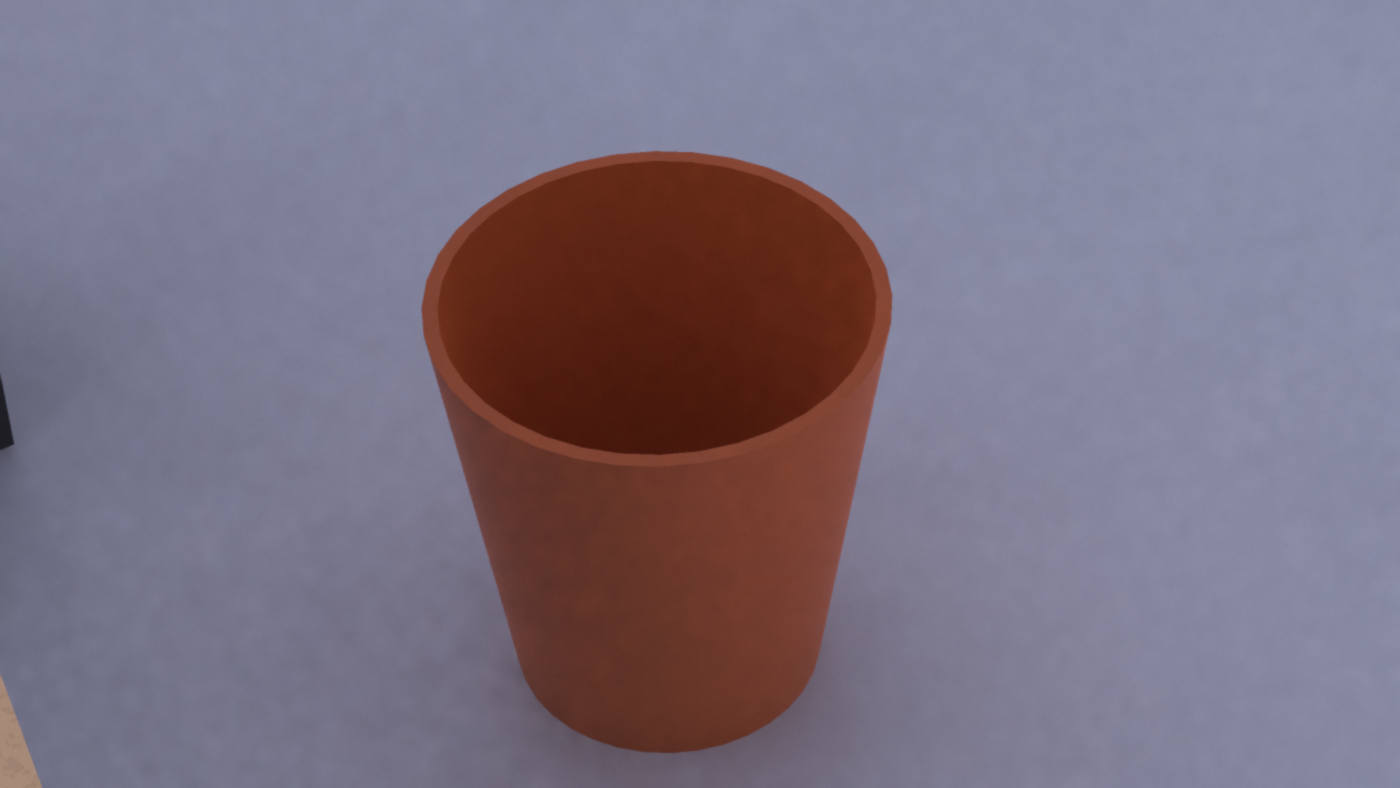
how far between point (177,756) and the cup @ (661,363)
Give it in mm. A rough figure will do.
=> 125 mm
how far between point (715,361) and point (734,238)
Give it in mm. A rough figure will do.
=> 30 mm
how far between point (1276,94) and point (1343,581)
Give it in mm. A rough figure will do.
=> 159 mm
